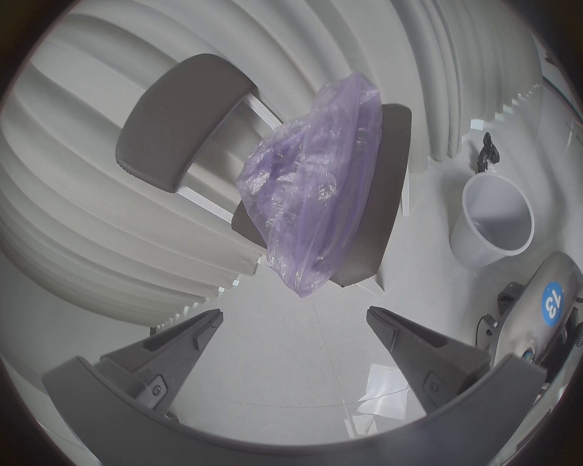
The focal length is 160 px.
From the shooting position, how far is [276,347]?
2.075 feet

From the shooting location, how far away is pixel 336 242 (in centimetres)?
18.5

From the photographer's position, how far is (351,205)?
0.196m

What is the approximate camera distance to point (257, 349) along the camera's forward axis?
680mm

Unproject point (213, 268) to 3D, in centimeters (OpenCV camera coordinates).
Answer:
(-42.7, 19.2, 80.5)

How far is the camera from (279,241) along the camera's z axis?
0.693ft

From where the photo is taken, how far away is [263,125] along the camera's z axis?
1.507 feet

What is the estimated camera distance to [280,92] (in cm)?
34.4

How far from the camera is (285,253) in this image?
0.202m

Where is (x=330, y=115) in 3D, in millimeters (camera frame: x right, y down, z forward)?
(69, -209, 232)

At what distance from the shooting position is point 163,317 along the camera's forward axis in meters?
1.245

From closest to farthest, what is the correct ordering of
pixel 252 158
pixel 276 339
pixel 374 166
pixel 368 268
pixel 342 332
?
pixel 368 268 → pixel 374 166 → pixel 252 158 → pixel 342 332 → pixel 276 339

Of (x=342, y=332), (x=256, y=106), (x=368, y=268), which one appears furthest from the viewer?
(x=342, y=332)

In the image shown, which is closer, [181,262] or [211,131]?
[211,131]

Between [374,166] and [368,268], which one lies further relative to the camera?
[374,166]

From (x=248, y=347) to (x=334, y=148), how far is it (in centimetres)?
92.9

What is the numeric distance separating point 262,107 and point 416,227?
2.255 ft

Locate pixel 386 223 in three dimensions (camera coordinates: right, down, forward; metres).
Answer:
(0.121, -0.013, 0.181)

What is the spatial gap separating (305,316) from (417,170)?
80.3 cm

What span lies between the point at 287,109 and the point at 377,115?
0.281m

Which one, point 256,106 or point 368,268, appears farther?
point 256,106

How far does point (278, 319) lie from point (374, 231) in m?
0.675

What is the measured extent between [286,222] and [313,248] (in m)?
0.055
